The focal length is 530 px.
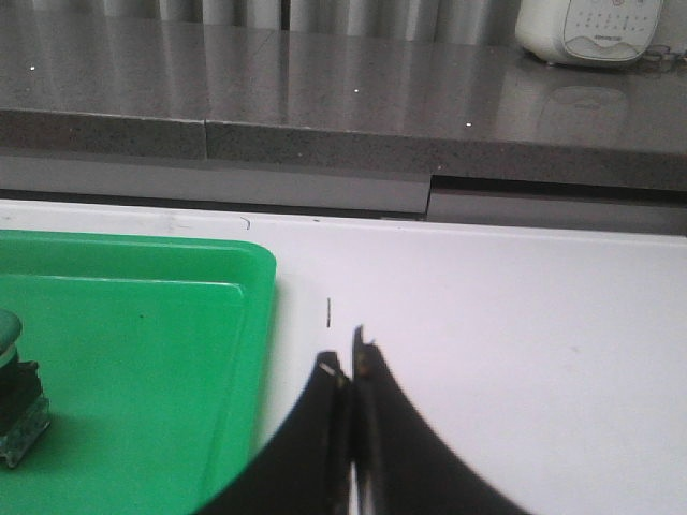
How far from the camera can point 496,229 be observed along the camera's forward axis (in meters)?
0.552

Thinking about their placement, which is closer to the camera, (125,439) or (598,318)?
(125,439)

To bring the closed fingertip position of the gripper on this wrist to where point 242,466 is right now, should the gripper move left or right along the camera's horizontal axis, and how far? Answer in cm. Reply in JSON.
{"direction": "left", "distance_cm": 4.9}

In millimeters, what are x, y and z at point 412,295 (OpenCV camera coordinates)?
(60, 41, 434)

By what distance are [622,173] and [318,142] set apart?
30.1 centimetres

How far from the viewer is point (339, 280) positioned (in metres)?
0.447

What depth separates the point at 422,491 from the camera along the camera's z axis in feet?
0.213

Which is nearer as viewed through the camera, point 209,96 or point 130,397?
point 130,397

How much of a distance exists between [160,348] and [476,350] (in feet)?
0.717

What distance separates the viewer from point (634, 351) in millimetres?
391

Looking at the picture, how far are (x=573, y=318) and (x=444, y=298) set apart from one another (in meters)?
0.101

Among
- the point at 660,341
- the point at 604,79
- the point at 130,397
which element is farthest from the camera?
the point at 604,79

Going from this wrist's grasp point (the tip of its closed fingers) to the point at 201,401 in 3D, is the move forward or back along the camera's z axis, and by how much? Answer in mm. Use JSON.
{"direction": "forward", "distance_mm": 200}

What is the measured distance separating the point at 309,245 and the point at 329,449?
1.380 feet

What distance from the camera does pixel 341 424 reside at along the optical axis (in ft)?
0.281

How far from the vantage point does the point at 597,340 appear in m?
0.398

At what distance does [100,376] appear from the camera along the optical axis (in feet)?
1.082

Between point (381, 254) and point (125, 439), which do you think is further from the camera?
point (381, 254)

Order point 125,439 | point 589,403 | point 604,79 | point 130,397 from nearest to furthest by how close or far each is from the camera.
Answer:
1. point 125,439
2. point 130,397
3. point 589,403
4. point 604,79

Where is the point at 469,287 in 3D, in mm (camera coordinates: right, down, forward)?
(110, 36, 450)

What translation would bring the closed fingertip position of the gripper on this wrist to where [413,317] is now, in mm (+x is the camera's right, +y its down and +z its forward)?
(54, 24, 292)

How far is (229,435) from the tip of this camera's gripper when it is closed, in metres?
0.171

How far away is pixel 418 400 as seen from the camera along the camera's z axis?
1.089 ft

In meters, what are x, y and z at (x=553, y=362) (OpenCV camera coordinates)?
(0.150, 0.082, 0.373)

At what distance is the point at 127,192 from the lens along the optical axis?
0.543 m

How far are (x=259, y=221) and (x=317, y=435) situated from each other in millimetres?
461

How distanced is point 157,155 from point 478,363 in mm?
349
